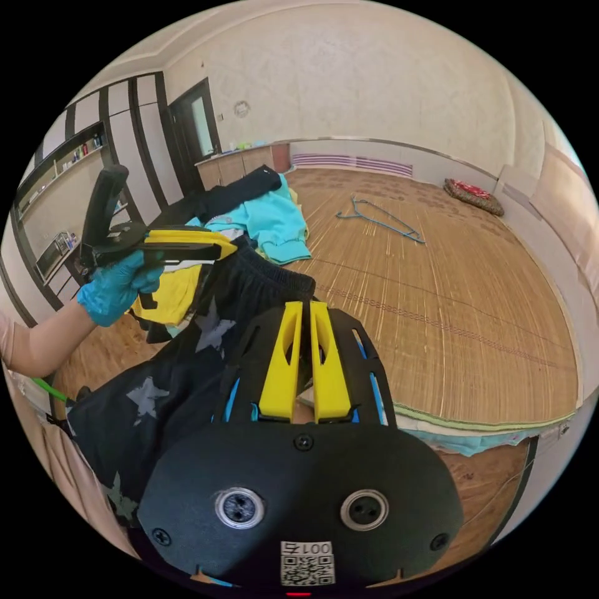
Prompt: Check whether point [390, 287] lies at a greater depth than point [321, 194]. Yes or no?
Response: no

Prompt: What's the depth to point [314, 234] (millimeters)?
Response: About 522 mm from the camera.

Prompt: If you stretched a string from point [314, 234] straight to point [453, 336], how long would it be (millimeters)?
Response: Approximately 462 mm.

